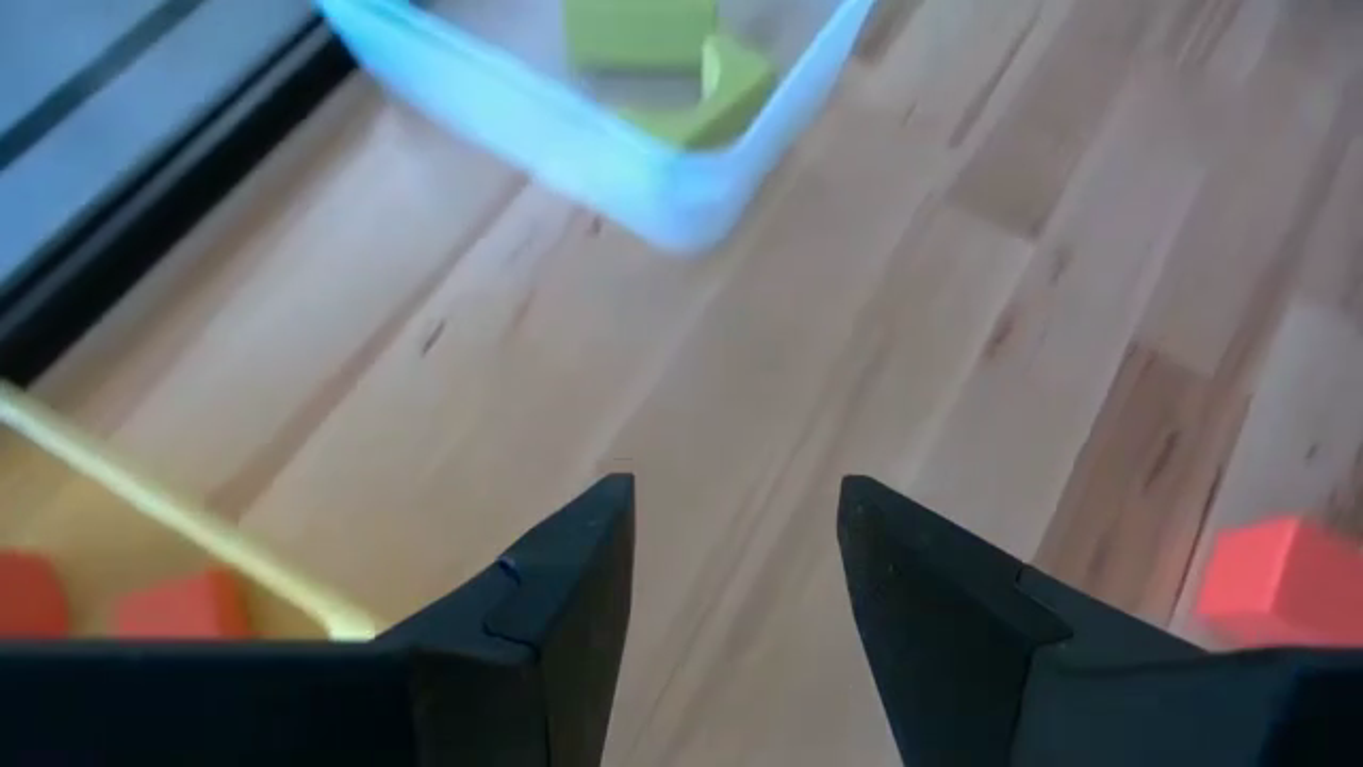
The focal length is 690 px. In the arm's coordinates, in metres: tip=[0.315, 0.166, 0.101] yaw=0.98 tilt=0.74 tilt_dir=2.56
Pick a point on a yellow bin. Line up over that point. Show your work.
Yellow bin: at (124, 535)
Spot straight below the gripper: (725, 592)
Offset right in the picture: about -0.195 m
Offset up in the picture: about 0.017 m
Picture right, in the arm's axes = (cos(yaw), sin(yaw)) = (cos(0.98), sin(0.98)) = (0.557, 0.830)
Picture up, in the arm's axes = (-sin(yaw), cos(yaw)) = (-0.830, 0.557)
Move = offset right * picture right + offset up * picture up = -0.195 * (0.557, 0.830) + 0.017 * (-0.830, 0.557) = (-0.123, -0.152) m
Target = tip + move = (0.315, 0.166) + (-0.123, -0.152) = (0.192, 0.014) m
Length of the move = sqrt((-0.123)^2 + (-0.152)^2) = 0.196 m
Lined up to begin with (within 0.02 m)? 0.196 >= 0.02, so no
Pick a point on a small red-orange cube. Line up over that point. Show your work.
Small red-orange cube: at (35, 614)
Spot straight below the gripper: (725, 592)
Offset right in the picture: about -0.204 m
Offset up in the picture: about -0.008 m
Picture right, in the arm's axes = (cos(yaw), sin(yaw)) = (cos(0.98), sin(0.98)) = (0.557, 0.830)
Picture up, in the arm's axes = (-sin(yaw), cos(yaw)) = (-0.830, 0.557)
Move = offset right * picture right + offset up * picture up = -0.204 * (0.557, 0.830) + (-0.008) * (-0.830, 0.557) = (-0.107, -0.174) m
Target = tip + move = (0.315, 0.166) + (-0.107, -0.174) = (0.208, -0.008) m
Length of the move = sqrt((-0.107)^2 + (-0.174)^2) = 0.204 m
Lined up to begin with (within 0.02 m)? 0.204 >= 0.02, so no
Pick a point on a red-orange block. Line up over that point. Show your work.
Red-orange block: at (192, 608)
Spot straight below the gripper: (725, 592)
Offset right in the picture: about -0.155 m
Offset up in the picture: about -0.006 m
Picture right, in the arm's axes = (cos(yaw), sin(yaw)) = (cos(0.98), sin(0.98)) = (0.557, 0.830)
Picture up, in the arm's axes = (-sin(yaw), cos(yaw)) = (-0.830, 0.557)
Move = offset right * picture right + offset up * picture up = -0.155 * (0.557, 0.830) + (-0.006) * (-0.830, 0.557) = (-0.081, -0.132) m
Target = tip + move = (0.315, 0.166) + (-0.081, -0.132) = (0.234, 0.034) m
Length of the move = sqrt((-0.081)^2 + (-0.132)^2) = 0.155 m
Lined up to begin with (within 0.02 m)? 0.155 >= 0.02, so no
